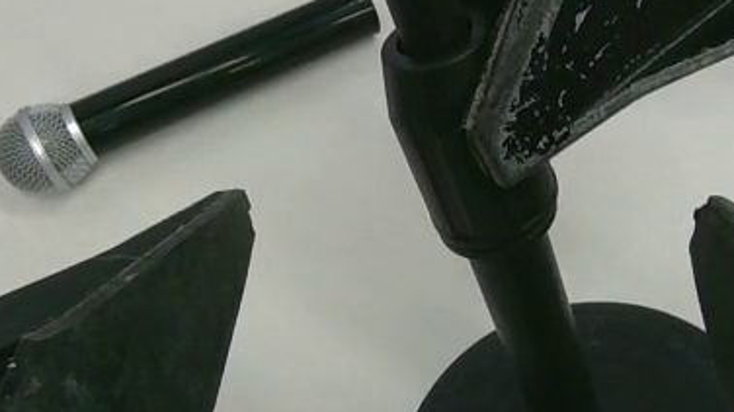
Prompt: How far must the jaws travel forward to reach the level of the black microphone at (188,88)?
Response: Roughly 0.217 metres.

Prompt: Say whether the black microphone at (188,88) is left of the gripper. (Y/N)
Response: Y.

